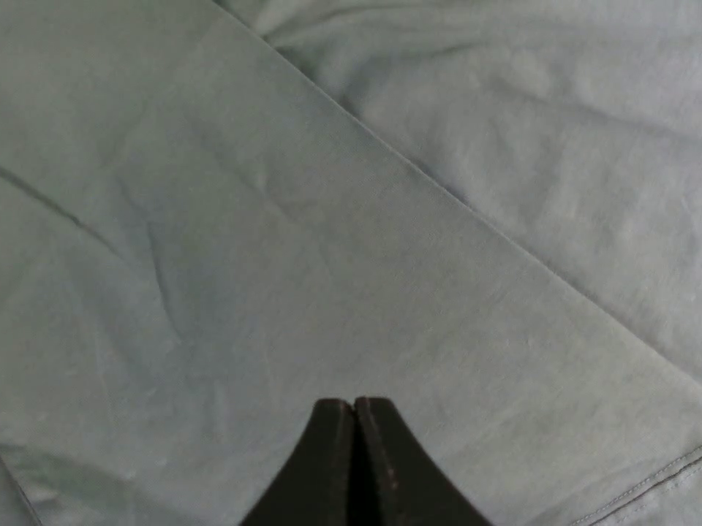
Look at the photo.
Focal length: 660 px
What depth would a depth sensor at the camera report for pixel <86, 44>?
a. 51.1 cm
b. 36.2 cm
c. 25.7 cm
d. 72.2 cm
c
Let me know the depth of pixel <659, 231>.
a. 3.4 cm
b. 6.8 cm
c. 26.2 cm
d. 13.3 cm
c
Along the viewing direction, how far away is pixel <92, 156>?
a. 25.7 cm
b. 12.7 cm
a
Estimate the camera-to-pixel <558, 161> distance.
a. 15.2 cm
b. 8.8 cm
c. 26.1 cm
c
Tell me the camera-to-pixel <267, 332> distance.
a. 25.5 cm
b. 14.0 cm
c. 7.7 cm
a
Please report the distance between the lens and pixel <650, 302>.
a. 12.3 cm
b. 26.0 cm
b
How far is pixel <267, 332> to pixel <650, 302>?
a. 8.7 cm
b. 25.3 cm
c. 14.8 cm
c
